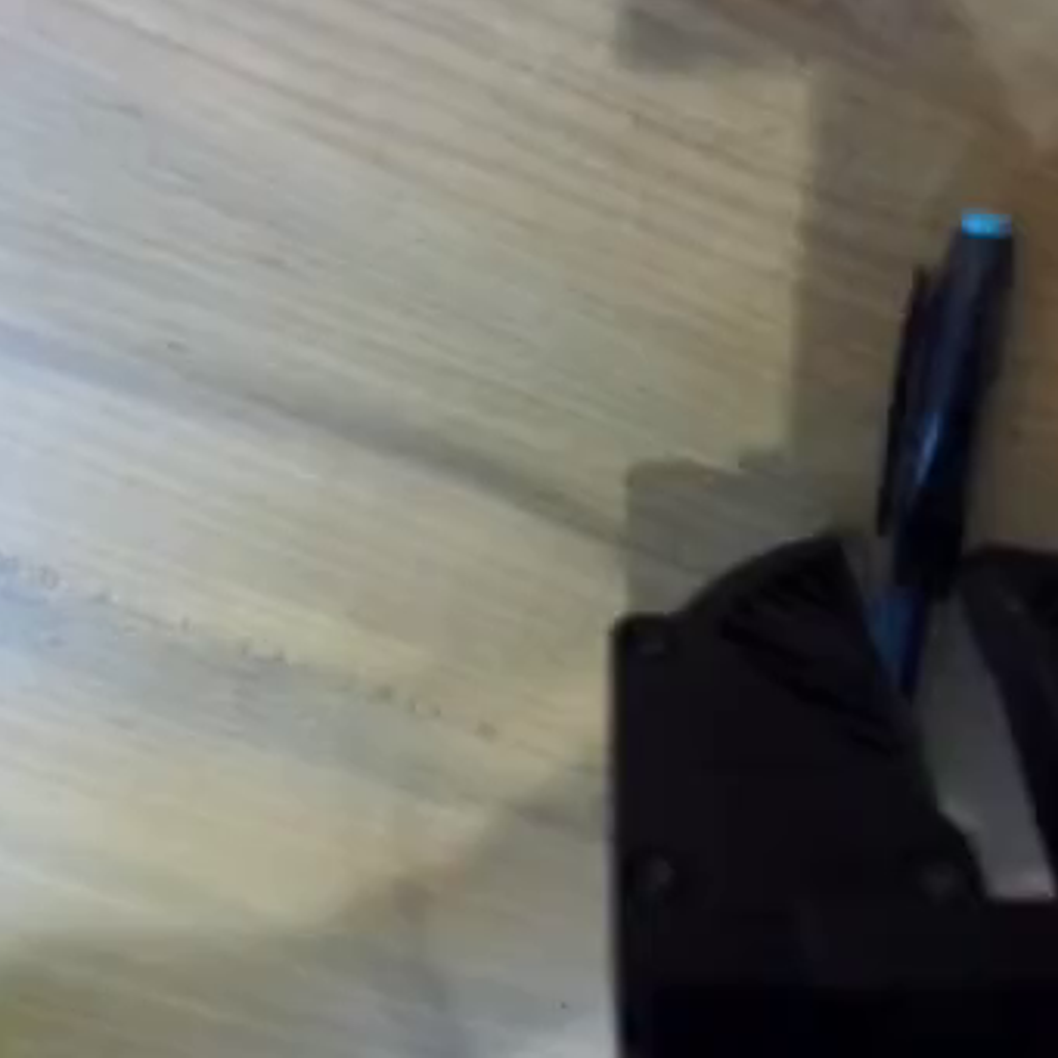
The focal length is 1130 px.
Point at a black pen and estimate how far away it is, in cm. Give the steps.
Pixel: (929, 454)
Opposite edges: (888, 443), (971, 459)
Size in pixels = √((971 - 888)² + (459 - 443)²) = 85 px
Real size ≈ 1.5 cm
Distance = focal length × real size / size in pixels = 1130 × 1.5 / 85 = 19.9 cm
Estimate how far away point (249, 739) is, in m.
0.21
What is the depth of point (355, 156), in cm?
17.7
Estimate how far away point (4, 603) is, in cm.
20.2
